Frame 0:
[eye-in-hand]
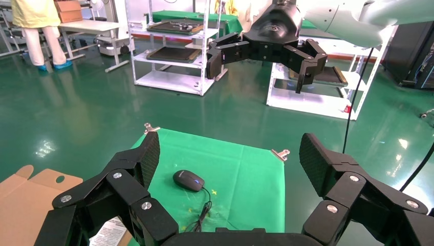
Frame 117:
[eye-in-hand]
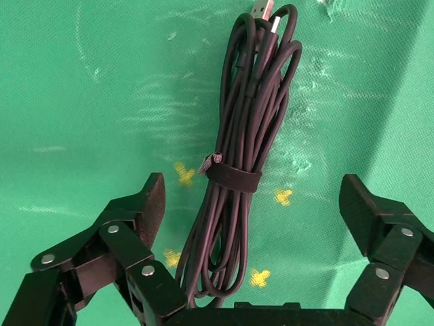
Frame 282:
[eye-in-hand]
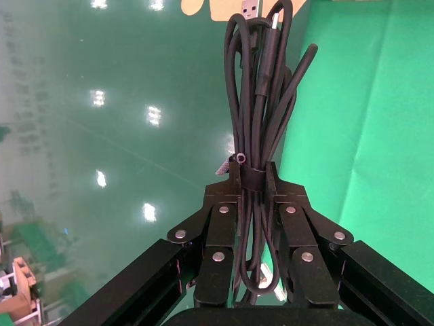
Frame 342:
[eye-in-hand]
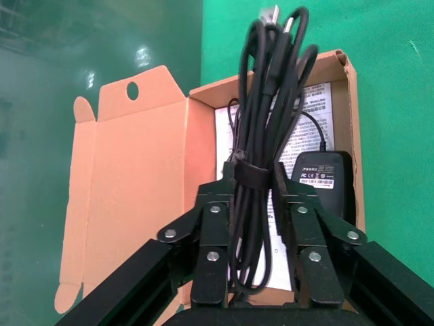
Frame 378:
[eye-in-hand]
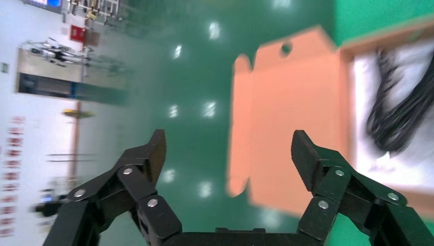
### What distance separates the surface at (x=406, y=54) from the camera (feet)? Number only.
0.8

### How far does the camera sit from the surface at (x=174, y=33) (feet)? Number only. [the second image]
0.5

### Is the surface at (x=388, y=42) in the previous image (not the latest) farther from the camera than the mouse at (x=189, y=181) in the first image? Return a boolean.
False

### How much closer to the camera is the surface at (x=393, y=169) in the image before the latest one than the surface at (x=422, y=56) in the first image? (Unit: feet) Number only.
8.3

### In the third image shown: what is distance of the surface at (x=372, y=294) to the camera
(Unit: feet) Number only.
0.3

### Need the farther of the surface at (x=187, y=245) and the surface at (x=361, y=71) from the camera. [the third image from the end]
surface at (x=361, y=71)

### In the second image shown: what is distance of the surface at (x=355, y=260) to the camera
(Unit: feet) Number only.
0.6

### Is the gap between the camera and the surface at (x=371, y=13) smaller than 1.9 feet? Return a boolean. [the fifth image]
True

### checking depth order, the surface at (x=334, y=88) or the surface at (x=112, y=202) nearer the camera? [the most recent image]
surface at (x=112, y=202)

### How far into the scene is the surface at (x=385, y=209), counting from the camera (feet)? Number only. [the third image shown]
1.0

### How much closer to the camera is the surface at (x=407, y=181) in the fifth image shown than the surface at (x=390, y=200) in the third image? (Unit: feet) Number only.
0.2

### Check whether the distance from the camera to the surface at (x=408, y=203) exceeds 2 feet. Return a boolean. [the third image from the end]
False

